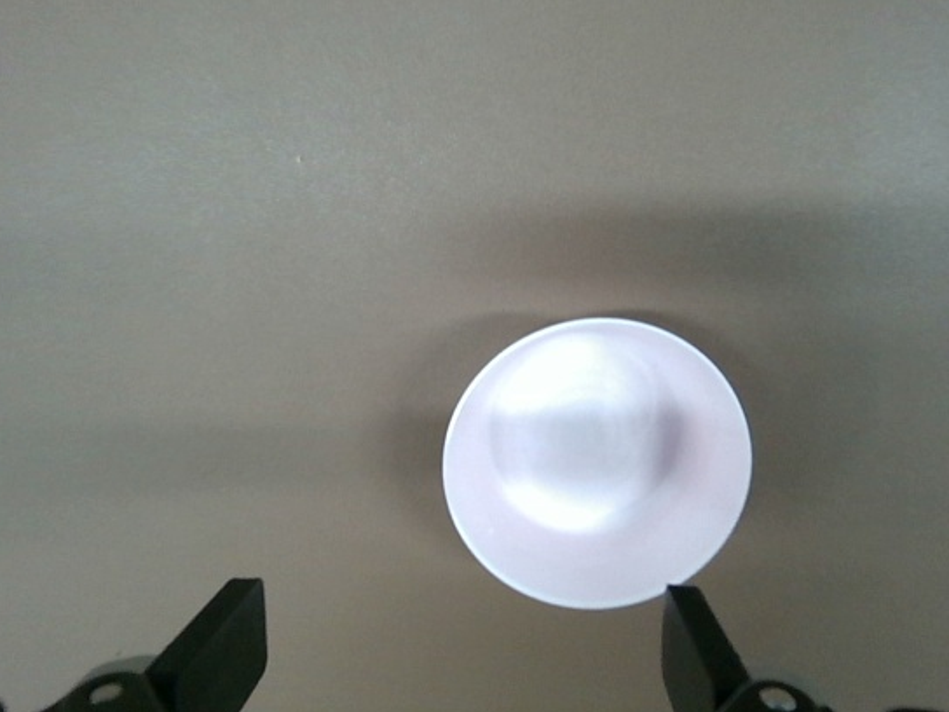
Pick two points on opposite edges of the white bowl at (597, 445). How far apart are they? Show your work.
Actual span ≈ 11.9 cm
Opposite edges: (443, 463), (751, 463)
Span in pixels = 751 − 443 = 308 px
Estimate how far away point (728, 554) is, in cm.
31.2
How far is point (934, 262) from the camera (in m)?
0.282
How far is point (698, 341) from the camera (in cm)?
29.2
